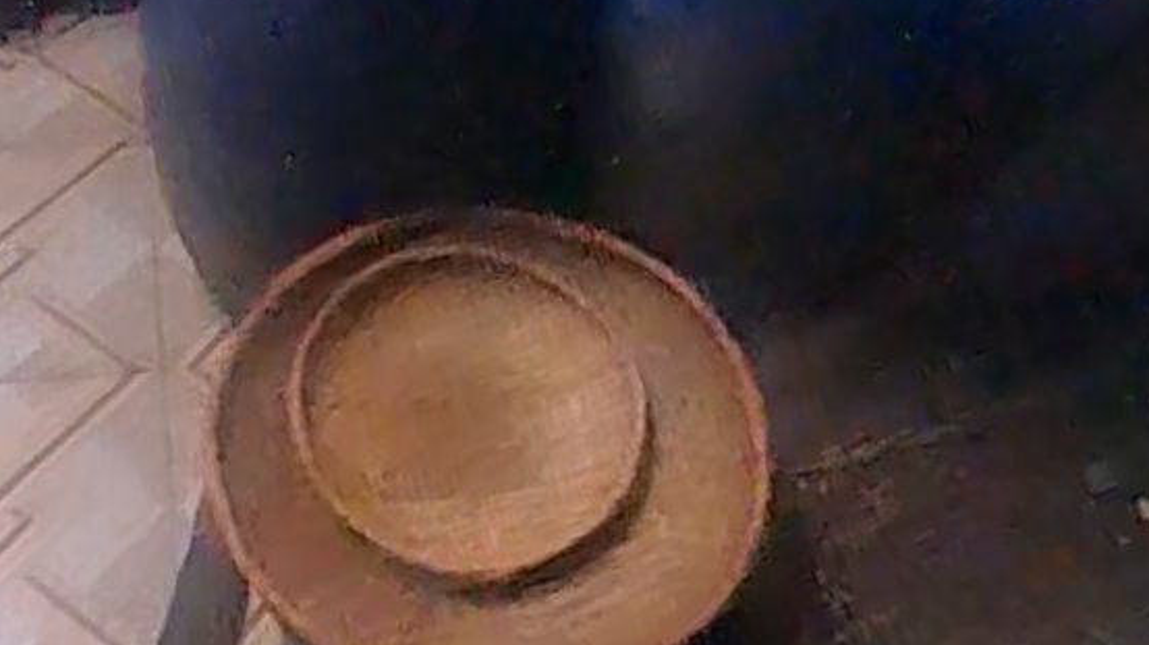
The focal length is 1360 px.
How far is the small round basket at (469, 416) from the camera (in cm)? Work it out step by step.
Endpoints: (288, 416), (651, 416)
True span ≈ 39.2 cm
Span in pixels = 651 − 288 = 363 px
Distance from the camera = focal length × true span ÷ span in pixels = 1360 × 39.2 ÷ 363 = 146.9 cm
